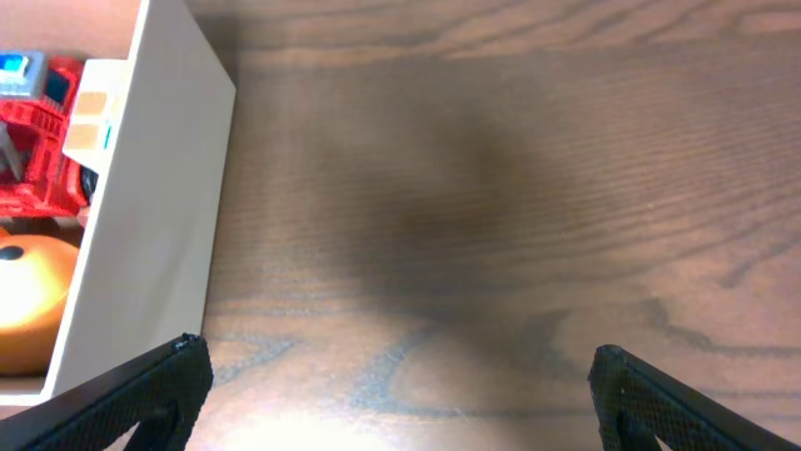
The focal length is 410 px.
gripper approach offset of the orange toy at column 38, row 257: 3.4 inches.
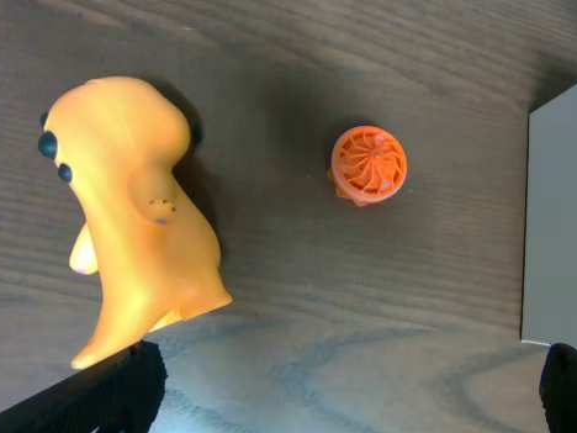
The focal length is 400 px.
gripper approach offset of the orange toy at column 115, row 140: 4.8 inches.
